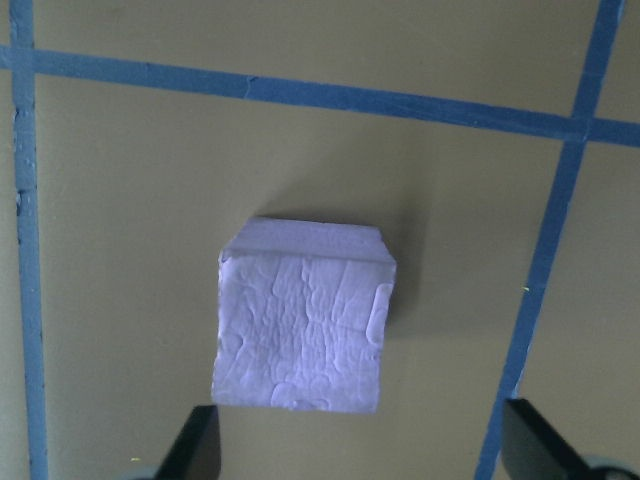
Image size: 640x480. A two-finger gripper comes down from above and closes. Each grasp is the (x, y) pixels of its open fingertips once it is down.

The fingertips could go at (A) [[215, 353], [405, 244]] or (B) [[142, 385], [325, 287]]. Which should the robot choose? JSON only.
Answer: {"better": "A", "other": "finger_hits_object"}

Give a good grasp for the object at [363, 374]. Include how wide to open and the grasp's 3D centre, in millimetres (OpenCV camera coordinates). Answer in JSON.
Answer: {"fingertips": [[207, 292], [405, 309]], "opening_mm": 79, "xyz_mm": [-7, 25, 185]}

